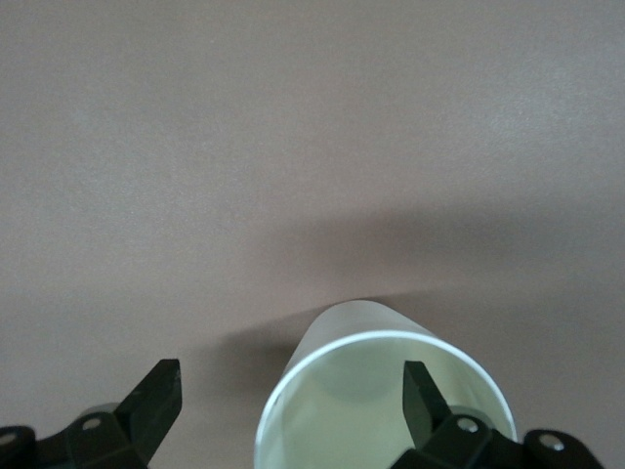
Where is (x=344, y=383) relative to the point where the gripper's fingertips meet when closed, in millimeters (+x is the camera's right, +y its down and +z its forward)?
(25, 11, 26)

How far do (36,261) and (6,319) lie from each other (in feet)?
0.112

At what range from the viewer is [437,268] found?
18.8cm

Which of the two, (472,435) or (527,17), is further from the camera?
(527,17)

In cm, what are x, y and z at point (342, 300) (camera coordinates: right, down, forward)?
(1.3, 3.1, 18.9)

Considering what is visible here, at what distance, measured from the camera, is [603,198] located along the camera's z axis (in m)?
0.185

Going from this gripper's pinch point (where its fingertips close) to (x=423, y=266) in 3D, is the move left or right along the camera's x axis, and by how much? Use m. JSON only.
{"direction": "right", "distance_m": 0.064}

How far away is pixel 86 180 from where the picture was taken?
0.609 feet

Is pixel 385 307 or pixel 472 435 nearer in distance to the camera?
pixel 472 435

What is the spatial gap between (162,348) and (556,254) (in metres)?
0.203

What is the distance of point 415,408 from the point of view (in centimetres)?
13.1

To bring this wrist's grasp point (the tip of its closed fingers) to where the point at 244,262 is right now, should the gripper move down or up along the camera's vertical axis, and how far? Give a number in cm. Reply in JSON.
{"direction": "up", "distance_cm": 5.1}

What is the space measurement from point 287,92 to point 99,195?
10.6 centimetres

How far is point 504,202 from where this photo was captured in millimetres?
185

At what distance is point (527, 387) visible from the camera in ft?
0.629

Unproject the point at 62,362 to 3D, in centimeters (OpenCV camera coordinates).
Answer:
(-13.0, 6.4, 19.3)

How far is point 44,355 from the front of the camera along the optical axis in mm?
192

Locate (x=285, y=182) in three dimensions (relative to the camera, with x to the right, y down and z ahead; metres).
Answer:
(-0.015, -0.028, 0.185)

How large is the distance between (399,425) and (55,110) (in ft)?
0.737

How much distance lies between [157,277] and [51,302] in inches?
2.23

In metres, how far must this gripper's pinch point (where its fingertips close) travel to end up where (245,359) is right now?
0.037

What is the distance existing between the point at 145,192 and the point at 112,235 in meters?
0.027

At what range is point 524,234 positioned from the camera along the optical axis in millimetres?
186

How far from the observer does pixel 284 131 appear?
183mm
